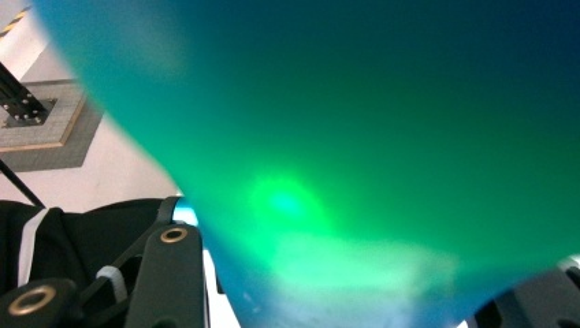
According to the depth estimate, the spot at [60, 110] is 1.337 metres from the camera.
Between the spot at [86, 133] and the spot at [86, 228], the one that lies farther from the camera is the spot at [86, 133].
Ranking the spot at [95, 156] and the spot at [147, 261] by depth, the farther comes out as the spot at [95, 156].
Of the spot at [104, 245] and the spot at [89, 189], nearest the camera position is the spot at [104, 245].
